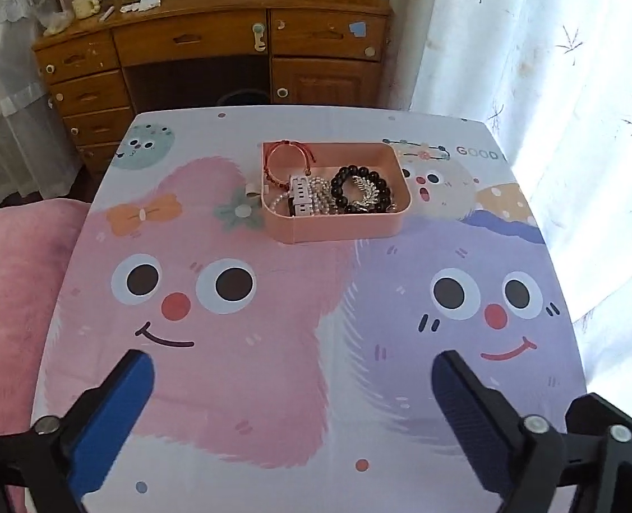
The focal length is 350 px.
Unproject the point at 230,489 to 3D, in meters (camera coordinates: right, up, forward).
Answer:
(-0.076, -0.217, 0.259)

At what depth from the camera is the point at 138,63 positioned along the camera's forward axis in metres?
0.866

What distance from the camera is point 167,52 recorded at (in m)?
0.852

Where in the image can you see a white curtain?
(610, 120)

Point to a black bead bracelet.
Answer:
[359, 189]

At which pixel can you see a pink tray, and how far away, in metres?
(336, 228), 0.391 metres

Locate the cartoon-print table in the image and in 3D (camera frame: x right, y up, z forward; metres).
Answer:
(246,401), at (-0.065, -0.140, 0.307)

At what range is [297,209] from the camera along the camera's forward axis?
378mm

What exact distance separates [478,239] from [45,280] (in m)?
0.754

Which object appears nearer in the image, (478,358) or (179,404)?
(179,404)

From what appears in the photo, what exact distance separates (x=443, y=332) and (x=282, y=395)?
0.185 m

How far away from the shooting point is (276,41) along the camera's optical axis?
2.808 ft

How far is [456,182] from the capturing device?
484mm

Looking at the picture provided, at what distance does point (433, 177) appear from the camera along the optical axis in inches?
19.13

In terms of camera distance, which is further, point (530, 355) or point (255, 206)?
point (255, 206)

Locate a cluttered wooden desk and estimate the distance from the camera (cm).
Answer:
(219, 37), 83.0 cm

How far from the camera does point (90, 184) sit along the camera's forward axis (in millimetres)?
1257

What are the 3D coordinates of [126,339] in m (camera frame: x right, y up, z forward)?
(-0.206, -0.093, 0.328)

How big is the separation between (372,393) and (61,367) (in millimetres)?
346

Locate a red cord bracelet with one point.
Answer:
[284, 155]

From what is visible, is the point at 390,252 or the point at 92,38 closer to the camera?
the point at 390,252

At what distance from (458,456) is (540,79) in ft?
1.674

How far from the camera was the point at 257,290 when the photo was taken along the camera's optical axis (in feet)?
1.222
